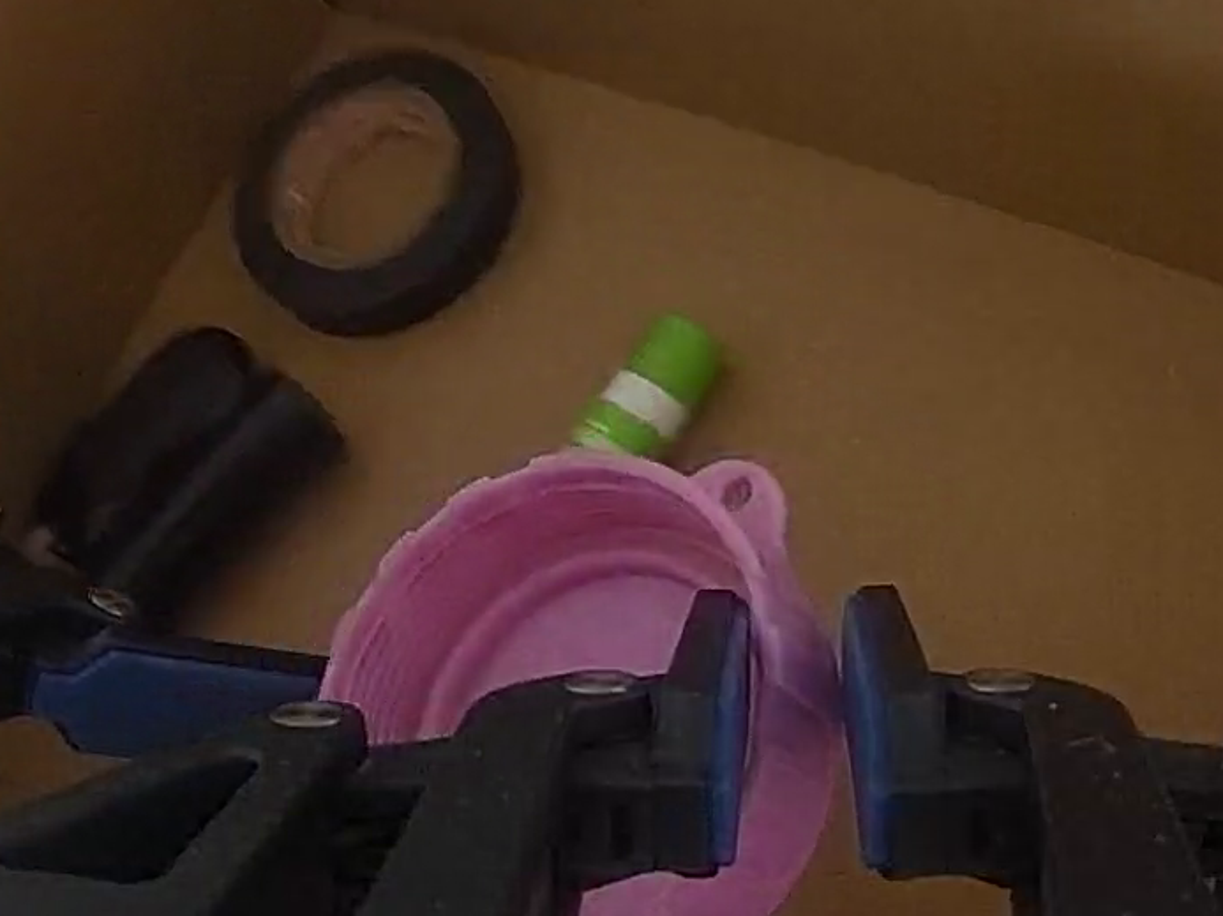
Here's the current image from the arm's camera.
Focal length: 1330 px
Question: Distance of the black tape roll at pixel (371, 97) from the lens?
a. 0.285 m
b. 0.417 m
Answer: a.

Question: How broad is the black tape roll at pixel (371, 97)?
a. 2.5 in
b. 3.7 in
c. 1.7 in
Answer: a.

